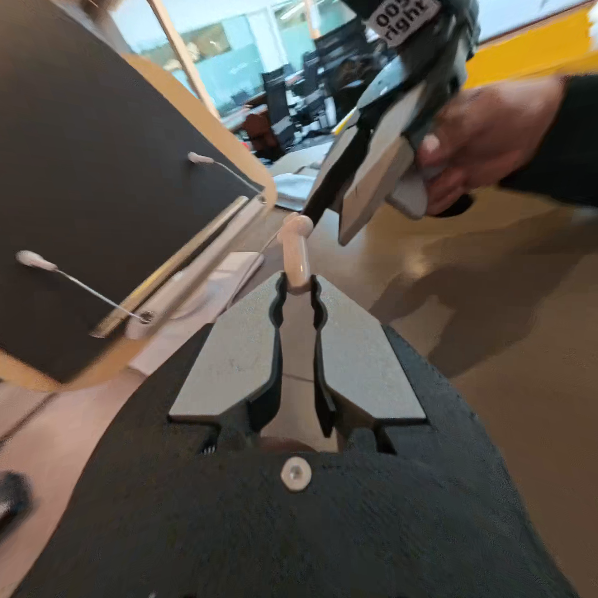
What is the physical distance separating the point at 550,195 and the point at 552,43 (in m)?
0.325

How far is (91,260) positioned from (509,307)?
33.9 centimetres

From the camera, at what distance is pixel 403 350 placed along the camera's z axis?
0.083 meters

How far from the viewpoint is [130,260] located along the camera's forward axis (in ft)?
0.731

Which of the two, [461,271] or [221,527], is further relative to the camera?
[461,271]

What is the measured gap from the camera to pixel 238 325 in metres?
0.094

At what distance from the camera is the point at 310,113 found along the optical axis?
3.251m

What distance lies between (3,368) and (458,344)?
1.038 feet

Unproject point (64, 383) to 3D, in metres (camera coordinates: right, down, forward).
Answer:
(-0.164, 0.059, 0.175)

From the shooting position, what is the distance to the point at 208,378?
74 millimetres

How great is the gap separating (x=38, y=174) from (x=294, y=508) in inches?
11.93

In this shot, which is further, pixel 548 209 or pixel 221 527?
pixel 548 209

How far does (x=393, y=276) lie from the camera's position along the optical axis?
0.870 ft

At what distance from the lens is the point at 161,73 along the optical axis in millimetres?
309

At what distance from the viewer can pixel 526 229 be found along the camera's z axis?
244 mm

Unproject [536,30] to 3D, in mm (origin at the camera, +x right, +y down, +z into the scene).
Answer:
(326, -369, 345)

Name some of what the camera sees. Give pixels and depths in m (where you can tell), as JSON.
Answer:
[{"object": "black board", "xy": [97, 162], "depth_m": 0.235}, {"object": "small wire pick", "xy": [296, 252]}]

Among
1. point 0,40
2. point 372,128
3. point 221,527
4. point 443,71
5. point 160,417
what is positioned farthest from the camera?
point 0,40
